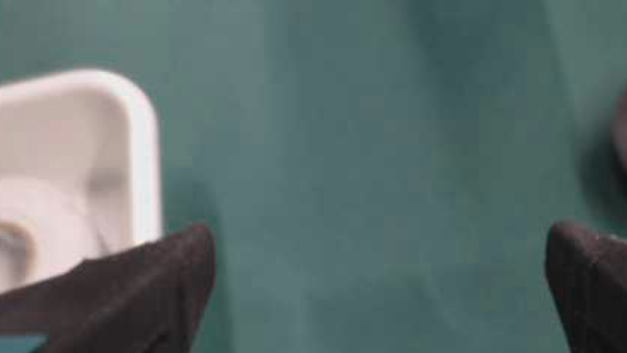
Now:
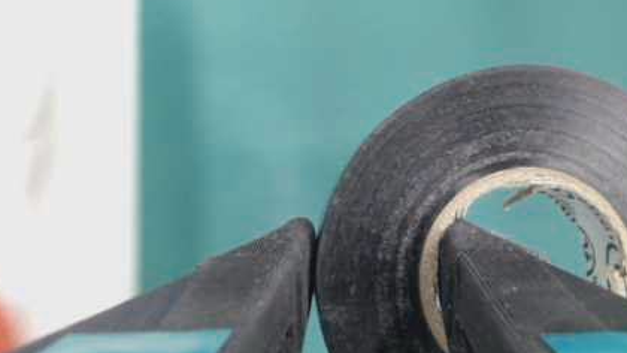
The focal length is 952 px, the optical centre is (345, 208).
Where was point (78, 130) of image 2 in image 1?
hidden
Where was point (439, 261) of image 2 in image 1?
moved
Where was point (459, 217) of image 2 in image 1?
moved
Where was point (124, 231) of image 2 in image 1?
out of view
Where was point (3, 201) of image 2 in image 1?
out of view
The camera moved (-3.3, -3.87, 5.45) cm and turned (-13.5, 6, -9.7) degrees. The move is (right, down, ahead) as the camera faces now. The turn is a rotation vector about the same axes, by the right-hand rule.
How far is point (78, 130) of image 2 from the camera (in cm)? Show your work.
Match in image 1: hidden, so can't triangulate
Depth ~ 28.4 cm
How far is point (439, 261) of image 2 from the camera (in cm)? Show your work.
Match in image 1: it moved, so can't triangulate
Depth ~ 14.2 cm
